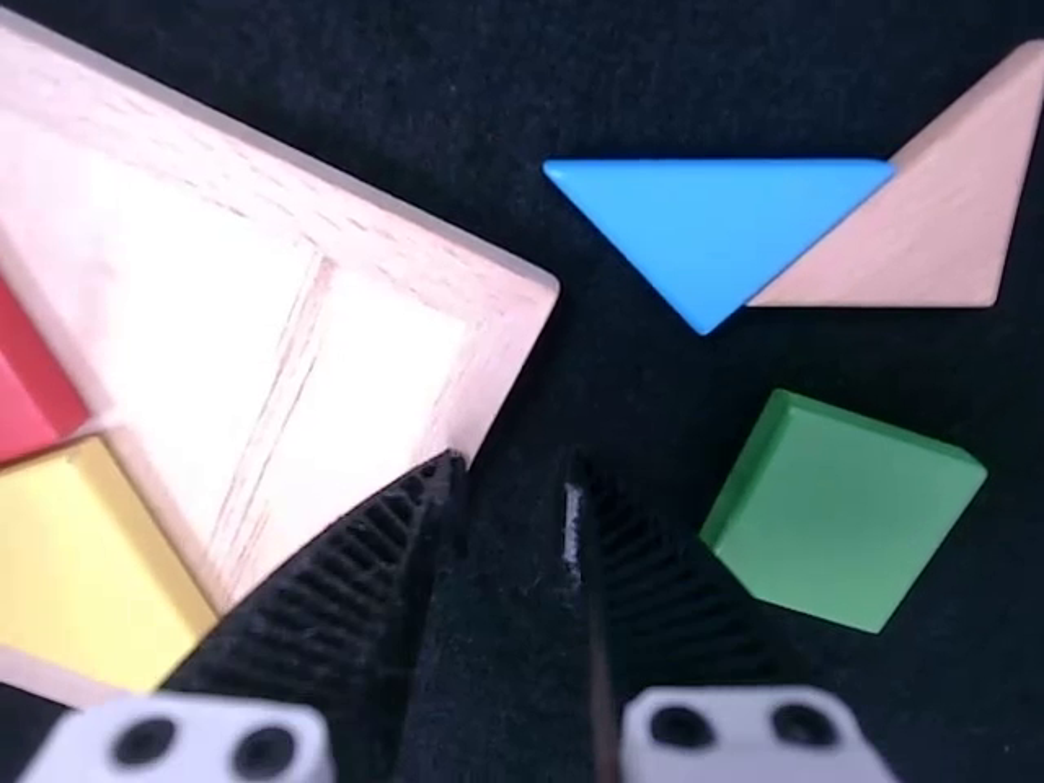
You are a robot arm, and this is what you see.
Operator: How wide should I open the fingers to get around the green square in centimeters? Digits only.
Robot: 3.5
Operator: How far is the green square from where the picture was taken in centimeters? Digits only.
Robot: 12.0
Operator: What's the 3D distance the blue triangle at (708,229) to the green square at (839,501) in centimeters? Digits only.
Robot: 5.0
